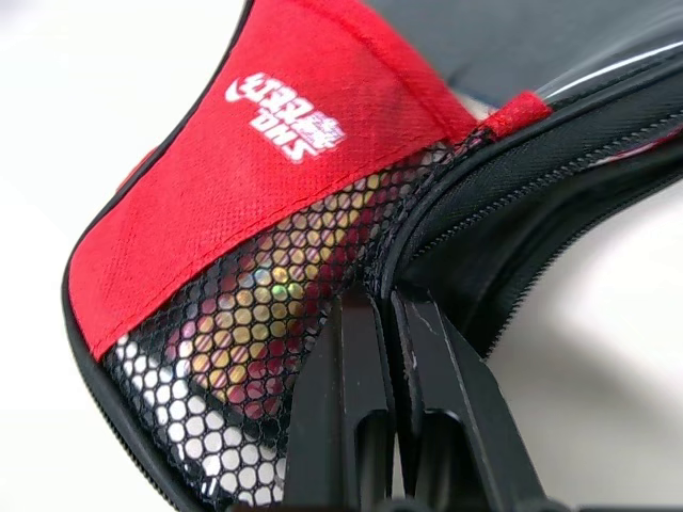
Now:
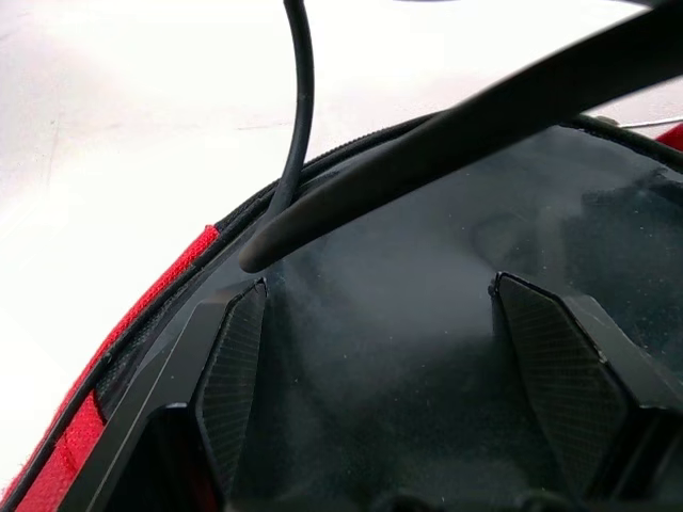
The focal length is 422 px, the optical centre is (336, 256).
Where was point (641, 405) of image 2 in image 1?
on the gripper
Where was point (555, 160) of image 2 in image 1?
out of view
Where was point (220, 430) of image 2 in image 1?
on the gripper
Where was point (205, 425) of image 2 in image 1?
on the gripper
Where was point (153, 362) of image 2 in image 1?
on the gripper
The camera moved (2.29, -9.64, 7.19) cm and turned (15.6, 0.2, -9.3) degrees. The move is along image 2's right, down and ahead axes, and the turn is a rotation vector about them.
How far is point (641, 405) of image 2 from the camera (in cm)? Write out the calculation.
Match in image 1: it moves with the camera, so can't triangulate
Depth ≈ 5.8 cm
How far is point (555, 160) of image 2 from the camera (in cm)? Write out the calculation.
Match in image 1: out of view, so can't triangulate
Depth ≈ 12.8 cm
